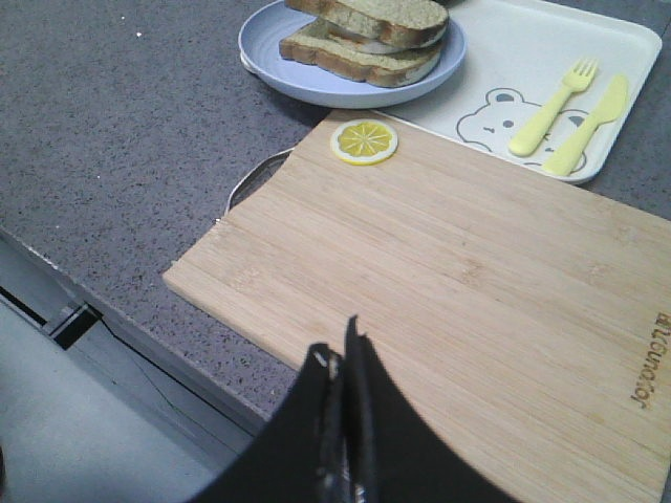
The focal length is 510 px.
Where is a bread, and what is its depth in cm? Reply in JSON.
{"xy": [308, 46], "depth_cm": 51.2}
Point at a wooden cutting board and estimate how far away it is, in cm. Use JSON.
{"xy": [506, 288], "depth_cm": 35.2}
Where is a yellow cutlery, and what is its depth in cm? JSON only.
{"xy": [562, 161], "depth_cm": 43.8}
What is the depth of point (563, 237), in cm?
37.7
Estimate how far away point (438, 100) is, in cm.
50.7
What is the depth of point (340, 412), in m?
0.090
